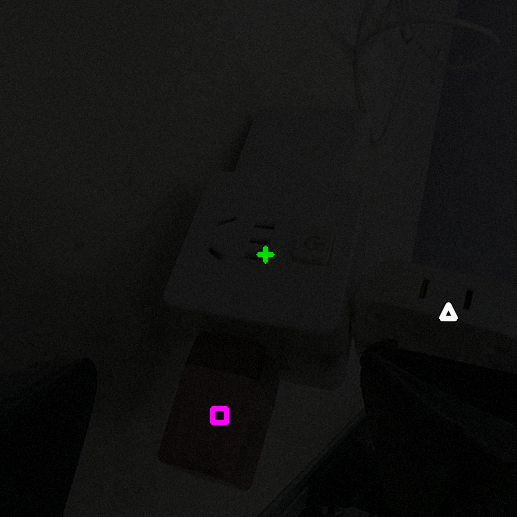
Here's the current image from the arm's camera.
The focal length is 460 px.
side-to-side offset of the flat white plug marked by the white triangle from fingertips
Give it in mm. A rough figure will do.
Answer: 65 to the right
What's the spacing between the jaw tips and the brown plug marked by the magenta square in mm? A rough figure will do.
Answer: 16
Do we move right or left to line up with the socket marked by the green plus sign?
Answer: right
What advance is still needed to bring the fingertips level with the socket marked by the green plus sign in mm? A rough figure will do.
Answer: 29
